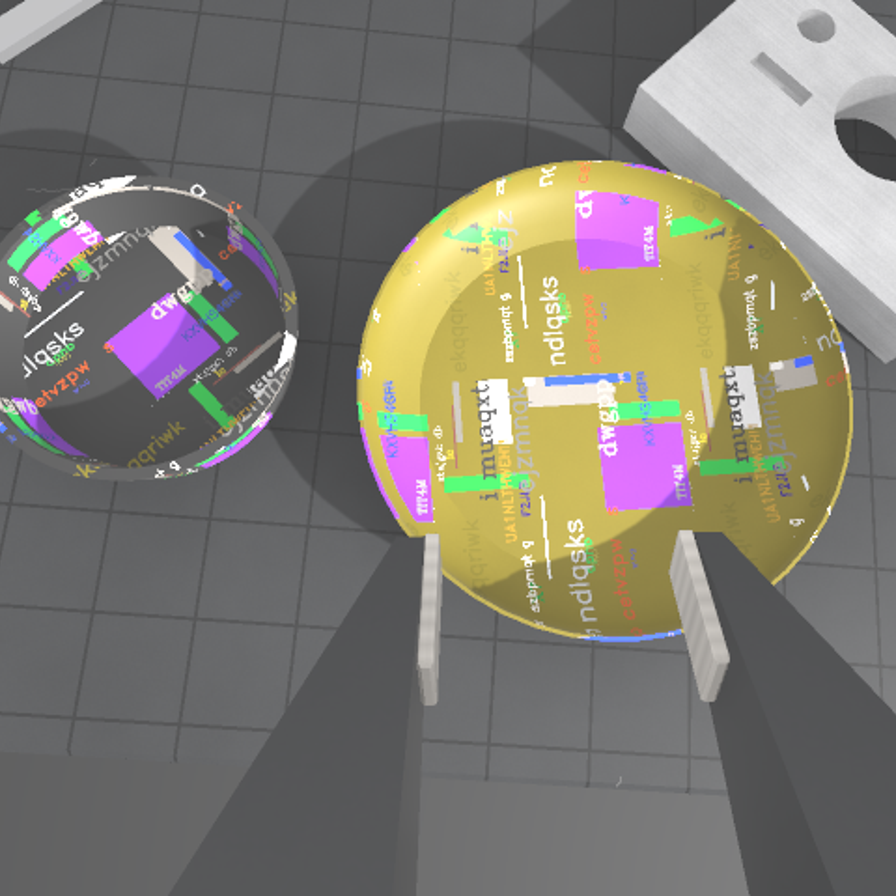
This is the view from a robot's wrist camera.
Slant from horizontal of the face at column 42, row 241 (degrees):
79
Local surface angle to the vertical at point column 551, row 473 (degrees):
90
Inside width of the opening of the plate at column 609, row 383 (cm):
14.6
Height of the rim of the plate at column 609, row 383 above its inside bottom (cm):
1.8
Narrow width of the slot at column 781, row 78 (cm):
0.6
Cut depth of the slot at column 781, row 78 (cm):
0.4
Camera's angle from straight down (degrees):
13
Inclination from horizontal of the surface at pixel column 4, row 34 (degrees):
1
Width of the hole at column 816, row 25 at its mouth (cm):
1.3
